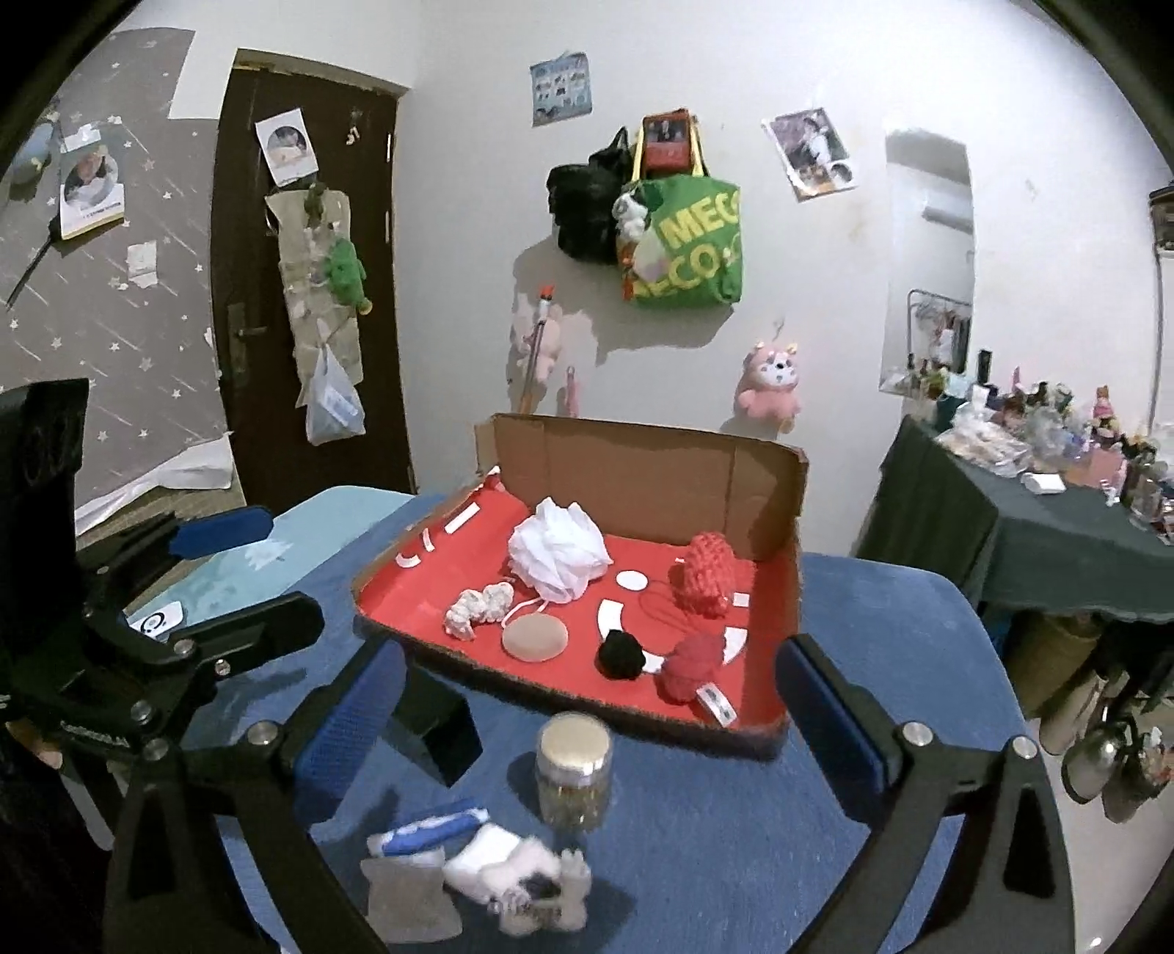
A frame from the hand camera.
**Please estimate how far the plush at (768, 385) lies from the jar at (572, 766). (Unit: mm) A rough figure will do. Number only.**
1162

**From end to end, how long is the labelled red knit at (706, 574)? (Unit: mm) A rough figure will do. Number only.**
78

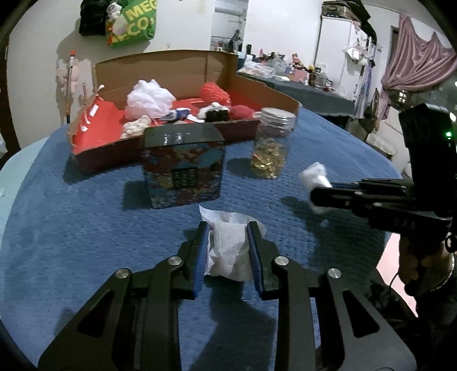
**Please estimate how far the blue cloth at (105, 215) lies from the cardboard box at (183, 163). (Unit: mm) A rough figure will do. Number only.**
93

